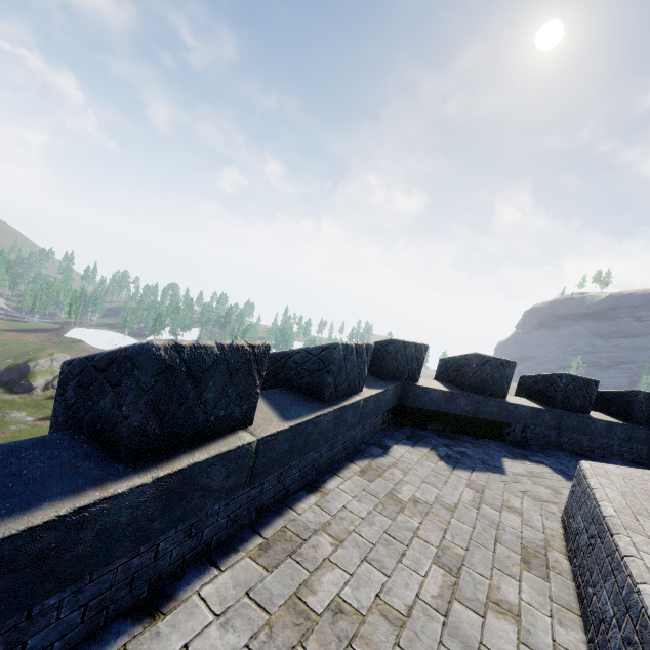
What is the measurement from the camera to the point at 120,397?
2420 mm

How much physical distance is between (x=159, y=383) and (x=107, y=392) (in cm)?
45

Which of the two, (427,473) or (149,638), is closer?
(149,638)

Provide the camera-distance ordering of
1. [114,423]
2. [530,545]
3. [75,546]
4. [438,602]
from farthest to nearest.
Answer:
1. [530,545]
2. [438,602]
3. [114,423]
4. [75,546]

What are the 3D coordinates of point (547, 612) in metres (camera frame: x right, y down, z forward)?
(2.27, 2.94, 3.33)

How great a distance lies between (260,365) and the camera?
3368 mm

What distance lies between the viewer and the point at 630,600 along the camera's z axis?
2.58 m

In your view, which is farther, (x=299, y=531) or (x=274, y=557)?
(x=299, y=531)

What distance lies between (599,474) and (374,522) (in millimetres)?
3405

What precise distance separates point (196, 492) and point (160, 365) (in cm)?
113

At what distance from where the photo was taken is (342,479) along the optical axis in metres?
4.91

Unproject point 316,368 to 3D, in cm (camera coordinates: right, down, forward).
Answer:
(-13, 68, 491)

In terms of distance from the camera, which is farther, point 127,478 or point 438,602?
point 438,602

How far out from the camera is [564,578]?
3.87 metres

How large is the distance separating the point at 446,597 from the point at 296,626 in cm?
158

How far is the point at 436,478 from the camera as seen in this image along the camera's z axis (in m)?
5.60

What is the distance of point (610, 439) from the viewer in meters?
9.43

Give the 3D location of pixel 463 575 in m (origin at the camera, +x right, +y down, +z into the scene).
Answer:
(1.50, 2.72, 3.54)

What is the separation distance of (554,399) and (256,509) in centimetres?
919

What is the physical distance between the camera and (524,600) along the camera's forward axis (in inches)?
134

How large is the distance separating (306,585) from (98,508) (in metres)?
2.00

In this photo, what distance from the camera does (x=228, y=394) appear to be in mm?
3071

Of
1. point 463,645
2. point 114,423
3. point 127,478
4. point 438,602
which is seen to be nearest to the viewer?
point 127,478
